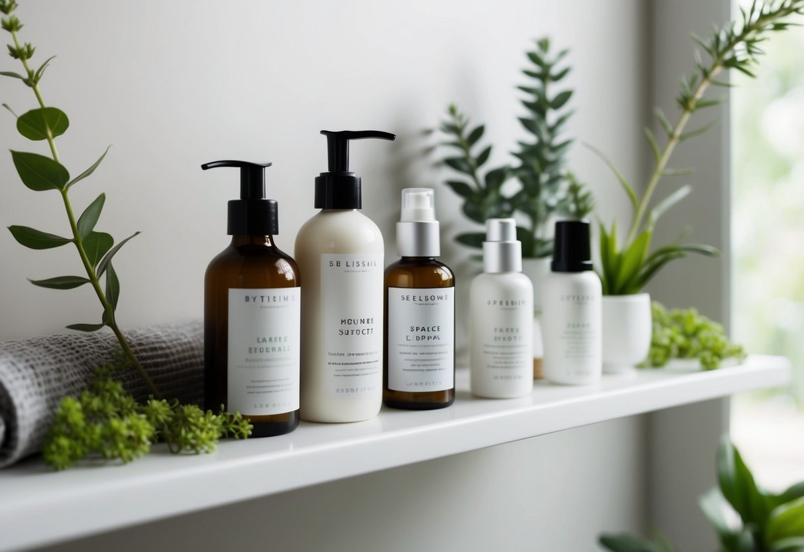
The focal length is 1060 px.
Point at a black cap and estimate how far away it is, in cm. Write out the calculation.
Position in the image: (339, 172)
Edge pixels: (329, 208), (355, 131)
Size in the image = √((355 - 329)² + (208 - 131)²) = 81 px
Real size ≈ 5.7 cm
Depth = focal length · real size / size in the image = 1060 · 5.7 / 81 = 74.6 cm
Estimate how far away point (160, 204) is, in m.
0.77
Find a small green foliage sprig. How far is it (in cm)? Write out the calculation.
Position in the image: (531, 156)
Edge pixels: (523, 254), (545, 38)
Size in the image = √((545 - 523)² + (254 - 38)²) = 217 px
Real size ≈ 19.3 cm
Depth = focal length · real size / size in the image = 1060 · 19.3 / 217 = 94.3 cm
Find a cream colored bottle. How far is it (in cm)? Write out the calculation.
Position in the image: (342, 294)
Edge pixels: (342, 133), (342, 420)
Size in the image = 420 - 133 = 287 px
Real size ≈ 19.4 cm
Depth = focal length · real size / size in the image = 1060 · 19.4 / 287 = 71.7 cm
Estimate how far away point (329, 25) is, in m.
0.85
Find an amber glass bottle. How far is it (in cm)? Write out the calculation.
Position in the image: (252, 316)
Edge pixels: (245, 163), (257, 436)
Size in the image = √((257 - 245)² + (436 - 163)²) = 273 px
Real size ≈ 17.5 cm
Depth = focal length · real size / size in the image = 1060 · 17.5 / 273 = 67.9 cm
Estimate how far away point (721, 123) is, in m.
1.08
